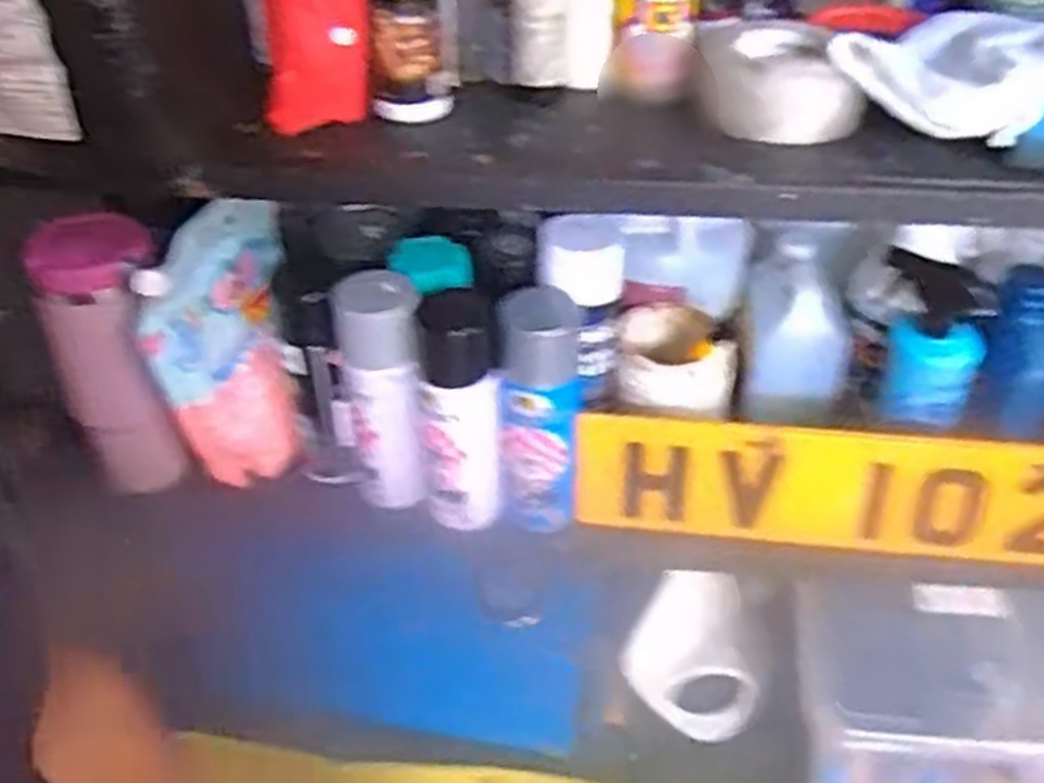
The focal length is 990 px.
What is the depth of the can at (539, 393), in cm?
80.4
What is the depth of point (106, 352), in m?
0.754
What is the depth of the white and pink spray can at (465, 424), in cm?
79.8
